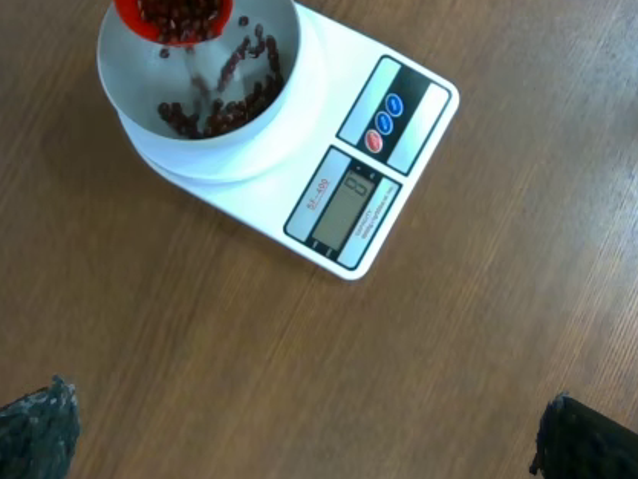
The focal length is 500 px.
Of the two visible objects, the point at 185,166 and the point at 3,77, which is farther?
the point at 3,77

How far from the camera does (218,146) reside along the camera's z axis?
29.8cm

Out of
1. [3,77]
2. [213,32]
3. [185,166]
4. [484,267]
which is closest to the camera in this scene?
[213,32]

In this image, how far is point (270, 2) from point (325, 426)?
0.28 meters

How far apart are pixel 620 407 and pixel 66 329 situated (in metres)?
0.38

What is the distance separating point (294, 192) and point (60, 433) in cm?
25.4

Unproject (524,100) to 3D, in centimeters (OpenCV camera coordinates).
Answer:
(14.6, -9.9, 35.4)

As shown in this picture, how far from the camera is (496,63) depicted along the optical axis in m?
0.36

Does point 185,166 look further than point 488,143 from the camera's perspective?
No

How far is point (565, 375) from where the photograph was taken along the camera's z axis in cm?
32.5

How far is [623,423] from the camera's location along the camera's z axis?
0.32 meters

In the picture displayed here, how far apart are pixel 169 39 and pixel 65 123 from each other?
169 millimetres

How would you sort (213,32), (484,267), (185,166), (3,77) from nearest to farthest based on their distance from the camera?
(213,32) → (185,166) → (484,267) → (3,77)

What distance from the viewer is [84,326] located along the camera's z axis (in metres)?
0.35

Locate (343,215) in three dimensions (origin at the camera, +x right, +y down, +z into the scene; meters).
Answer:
(0.016, -0.016, 0.333)

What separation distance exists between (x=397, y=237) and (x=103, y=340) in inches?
8.67

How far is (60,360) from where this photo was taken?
35.1cm

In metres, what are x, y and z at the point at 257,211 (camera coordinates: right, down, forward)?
(-0.041, -0.018, 0.332)

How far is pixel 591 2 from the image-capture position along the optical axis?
362 mm

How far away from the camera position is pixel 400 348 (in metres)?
0.34

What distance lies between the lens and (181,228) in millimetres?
359

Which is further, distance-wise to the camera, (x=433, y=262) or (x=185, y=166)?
(x=433, y=262)

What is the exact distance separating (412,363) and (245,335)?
11.5 centimetres
